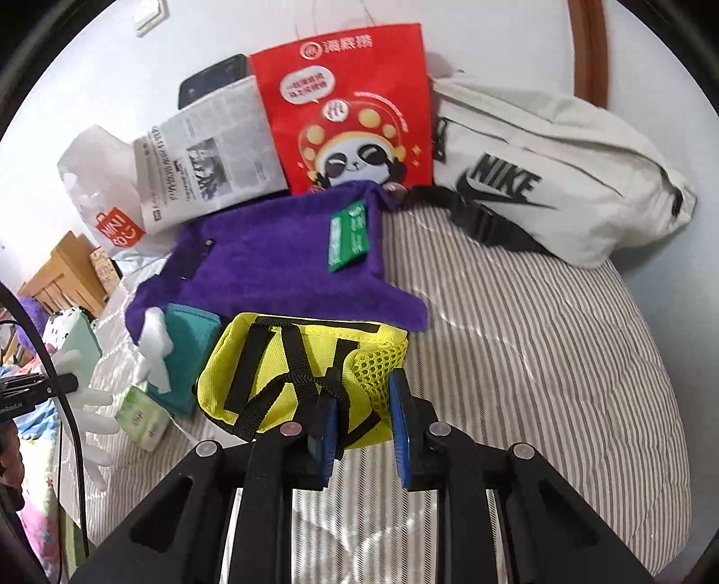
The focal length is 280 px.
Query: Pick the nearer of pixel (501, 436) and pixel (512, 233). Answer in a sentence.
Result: Comparing pixel (501, 436) with pixel (512, 233), the nearer to the camera is pixel (501, 436).
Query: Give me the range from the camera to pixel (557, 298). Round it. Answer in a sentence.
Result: Pixel (557, 298) lies at roughly 25 cm from the camera.
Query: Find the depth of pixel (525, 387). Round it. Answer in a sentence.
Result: From where the picture was taken, pixel (525, 387) is about 20 cm away.
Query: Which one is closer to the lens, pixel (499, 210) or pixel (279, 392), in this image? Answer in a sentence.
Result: Looking at pixel (499, 210) and pixel (279, 392), the camera sits closer to pixel (279, 392).
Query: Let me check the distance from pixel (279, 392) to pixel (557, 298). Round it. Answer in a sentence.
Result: distance from pixel (279, 392) to pixel (557, 298) is roughly 29 cm
